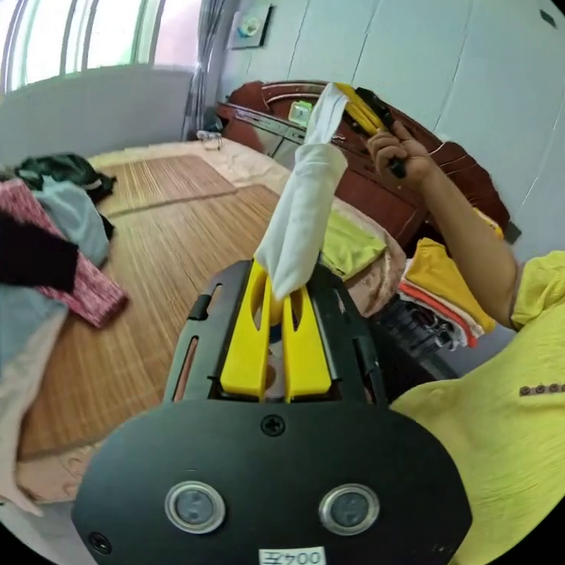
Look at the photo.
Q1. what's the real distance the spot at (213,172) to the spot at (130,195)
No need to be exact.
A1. Best guess: 55 centimeters.

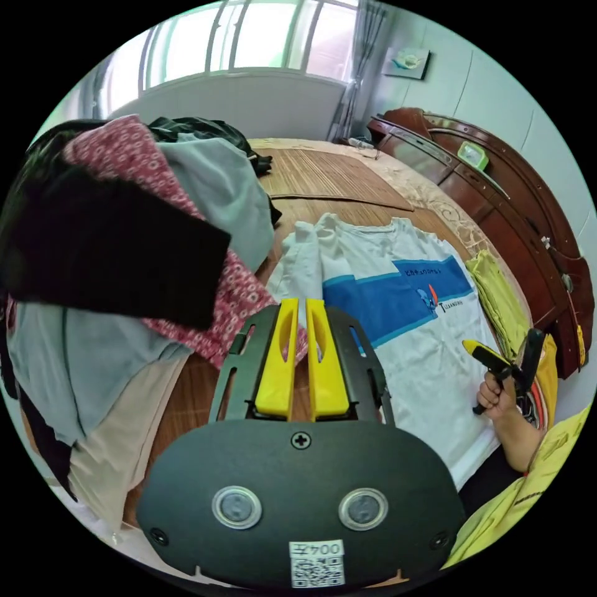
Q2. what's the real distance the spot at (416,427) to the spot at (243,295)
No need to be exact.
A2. Best guess: 39 centimeters.

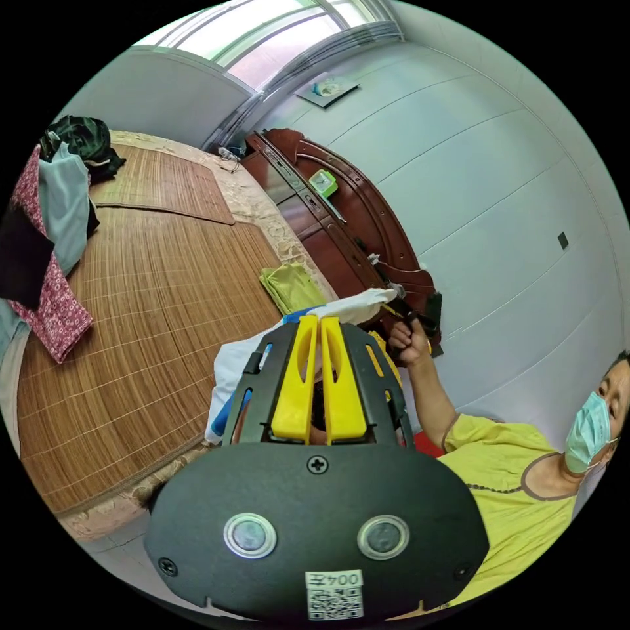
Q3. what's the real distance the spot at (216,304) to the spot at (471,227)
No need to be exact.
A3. Best guess: 155 centimeters.

